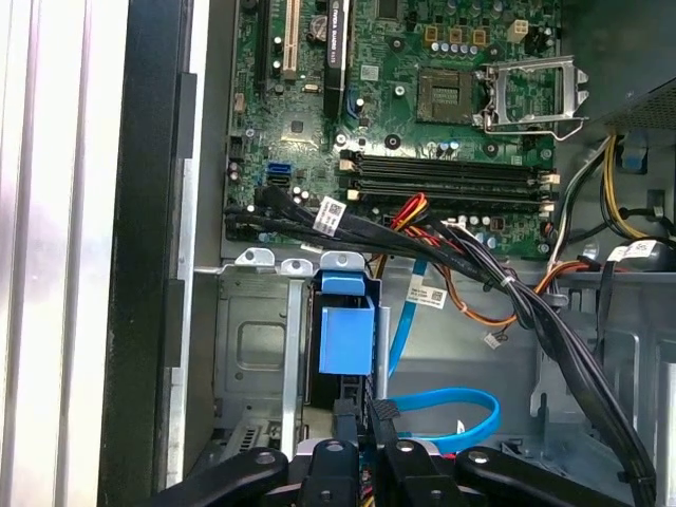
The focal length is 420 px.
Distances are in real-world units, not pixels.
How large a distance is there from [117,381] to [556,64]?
33.7 centimetres

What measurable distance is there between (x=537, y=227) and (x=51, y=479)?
0.412 m

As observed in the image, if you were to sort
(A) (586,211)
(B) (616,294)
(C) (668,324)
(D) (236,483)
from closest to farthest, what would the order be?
(D) (236,483), (C) (668,324), (B) (616,294), (A) (586,211)

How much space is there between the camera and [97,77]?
0.319 metres

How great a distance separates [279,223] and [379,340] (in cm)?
10.7

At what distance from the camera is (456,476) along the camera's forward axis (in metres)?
0.109

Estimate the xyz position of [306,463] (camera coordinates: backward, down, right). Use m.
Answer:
(-0.111, 0.055, -0.008)

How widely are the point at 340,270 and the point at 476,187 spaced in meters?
0.182

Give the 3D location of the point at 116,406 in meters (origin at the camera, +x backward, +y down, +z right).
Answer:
(-0.144, 0.051, -0.076)

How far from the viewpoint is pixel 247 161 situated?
0.306 m

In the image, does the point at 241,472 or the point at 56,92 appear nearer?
the point at 241,472

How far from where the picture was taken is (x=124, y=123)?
147mm

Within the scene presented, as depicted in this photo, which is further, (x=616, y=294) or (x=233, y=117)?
(x=233, y=117)

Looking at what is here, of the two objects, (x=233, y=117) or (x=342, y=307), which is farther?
(x=233, y=117)

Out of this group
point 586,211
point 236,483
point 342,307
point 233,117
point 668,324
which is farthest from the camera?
point 586,211

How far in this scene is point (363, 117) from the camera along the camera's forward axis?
1.024 ft

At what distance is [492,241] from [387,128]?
0.115 metres

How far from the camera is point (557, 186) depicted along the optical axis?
0.325 m

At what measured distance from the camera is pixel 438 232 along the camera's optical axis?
0.266m

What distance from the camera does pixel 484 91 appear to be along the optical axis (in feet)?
1.041

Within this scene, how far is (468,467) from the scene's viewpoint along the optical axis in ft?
0.346

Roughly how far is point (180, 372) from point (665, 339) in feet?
0.761

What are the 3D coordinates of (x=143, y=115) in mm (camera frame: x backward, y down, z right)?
(-147, -50, -68)
